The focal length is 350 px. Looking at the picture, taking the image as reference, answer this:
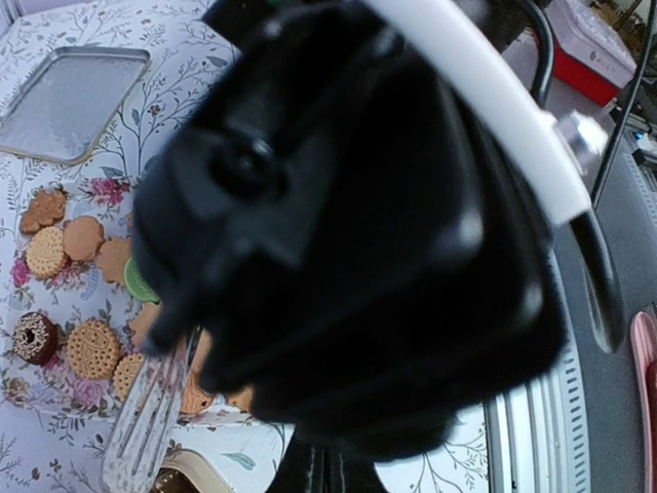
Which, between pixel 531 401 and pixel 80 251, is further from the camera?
pixel 531 401

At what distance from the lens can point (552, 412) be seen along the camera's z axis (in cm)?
27.8

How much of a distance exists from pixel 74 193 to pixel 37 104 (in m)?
0.181

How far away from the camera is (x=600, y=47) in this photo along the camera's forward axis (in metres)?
0.443

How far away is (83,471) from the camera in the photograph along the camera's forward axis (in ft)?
0.636

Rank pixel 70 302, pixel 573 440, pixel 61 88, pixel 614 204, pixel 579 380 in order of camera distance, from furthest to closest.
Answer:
pixel 614 204
pixel 61 88
pixel 579 380
pixel 573 440
pixel 70 302

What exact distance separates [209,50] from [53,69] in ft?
0.765

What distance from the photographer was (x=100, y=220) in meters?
0.279

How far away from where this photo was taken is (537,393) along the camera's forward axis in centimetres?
28.5

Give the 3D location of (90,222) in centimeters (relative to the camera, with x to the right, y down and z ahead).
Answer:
(-20.6, -1.7, 26.0)

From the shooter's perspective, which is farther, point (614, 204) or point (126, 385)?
point (614, 204)

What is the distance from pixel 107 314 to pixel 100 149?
7.08 inches

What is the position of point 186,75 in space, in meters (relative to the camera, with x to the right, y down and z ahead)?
(-0.168, -0.201, 0.369)

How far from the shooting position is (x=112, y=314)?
0.249 metres

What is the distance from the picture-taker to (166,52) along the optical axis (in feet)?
1.256

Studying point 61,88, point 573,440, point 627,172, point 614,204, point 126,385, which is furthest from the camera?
point 627,172

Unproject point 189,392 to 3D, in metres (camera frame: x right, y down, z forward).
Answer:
(-0.098, 0.109, 0.225)

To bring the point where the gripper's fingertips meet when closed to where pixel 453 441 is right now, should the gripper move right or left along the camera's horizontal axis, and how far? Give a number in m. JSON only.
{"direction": "right", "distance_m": 0.111}

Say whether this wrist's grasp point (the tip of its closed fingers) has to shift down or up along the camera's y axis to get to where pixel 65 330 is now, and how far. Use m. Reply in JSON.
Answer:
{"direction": "down", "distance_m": 0.023}

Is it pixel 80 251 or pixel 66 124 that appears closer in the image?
pixel 80 251

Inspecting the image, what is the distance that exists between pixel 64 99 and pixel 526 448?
0.645m

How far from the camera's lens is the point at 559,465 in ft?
0.836

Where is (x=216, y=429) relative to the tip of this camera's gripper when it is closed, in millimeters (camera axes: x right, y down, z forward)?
(-84, 93, 141)

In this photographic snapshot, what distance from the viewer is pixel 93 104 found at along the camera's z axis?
1.081 feet

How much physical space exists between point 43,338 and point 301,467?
0.271 meters

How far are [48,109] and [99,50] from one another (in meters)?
0.114

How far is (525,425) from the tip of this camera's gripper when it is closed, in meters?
0.291
